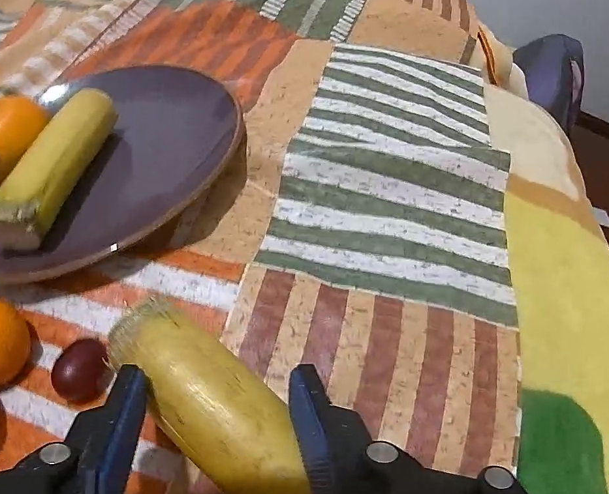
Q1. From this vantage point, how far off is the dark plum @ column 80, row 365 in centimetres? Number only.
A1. 12.5

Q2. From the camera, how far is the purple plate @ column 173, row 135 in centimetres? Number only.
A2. 21.6

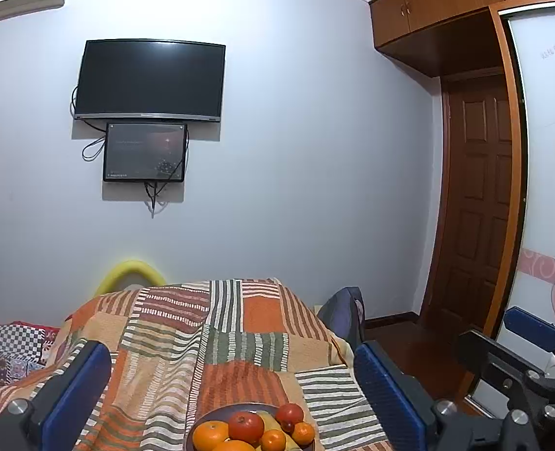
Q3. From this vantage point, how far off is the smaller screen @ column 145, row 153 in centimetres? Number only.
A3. 128.7

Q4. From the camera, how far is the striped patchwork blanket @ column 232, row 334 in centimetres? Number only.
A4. 70.0

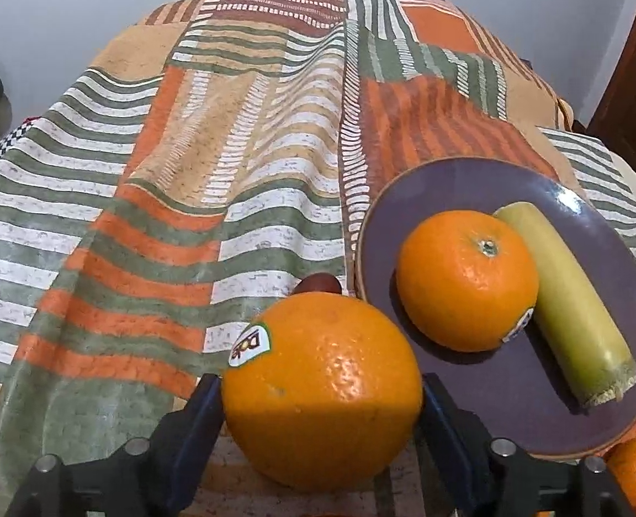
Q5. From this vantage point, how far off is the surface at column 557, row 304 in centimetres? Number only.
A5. 12.8

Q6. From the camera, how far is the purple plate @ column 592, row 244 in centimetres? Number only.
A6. 17.5

